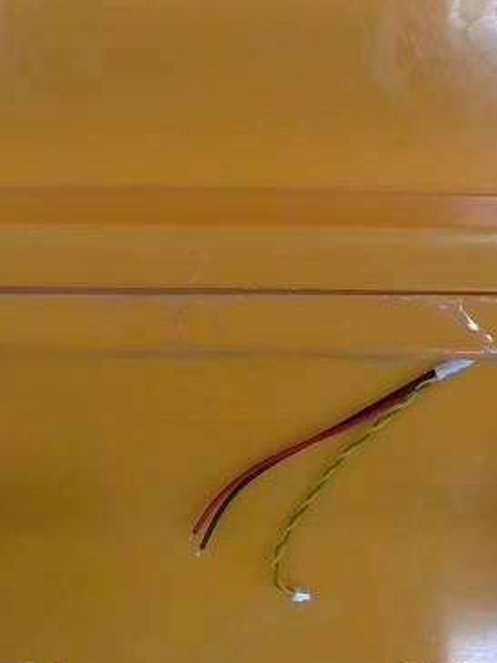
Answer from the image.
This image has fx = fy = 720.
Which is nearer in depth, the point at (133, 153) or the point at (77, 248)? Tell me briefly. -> The nearer one is the point at (77, 248).
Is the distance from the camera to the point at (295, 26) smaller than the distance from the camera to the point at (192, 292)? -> no
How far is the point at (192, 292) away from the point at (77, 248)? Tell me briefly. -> Just about 29 millimeters.
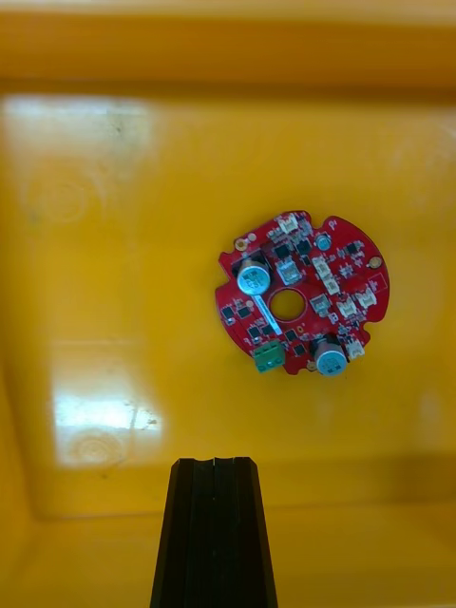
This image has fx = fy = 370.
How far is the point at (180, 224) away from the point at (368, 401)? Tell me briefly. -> Just about 161 millimeters.
